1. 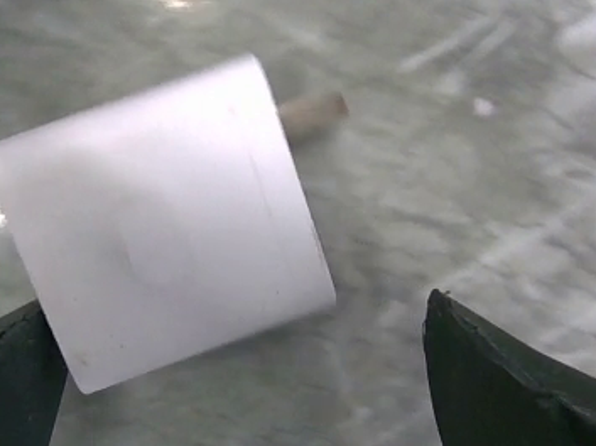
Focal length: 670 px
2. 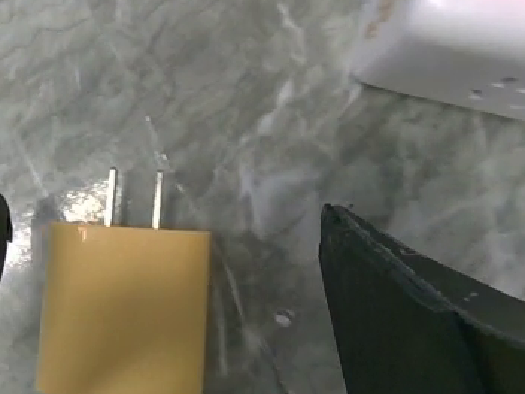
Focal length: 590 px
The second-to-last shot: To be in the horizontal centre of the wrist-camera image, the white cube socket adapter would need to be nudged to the right.
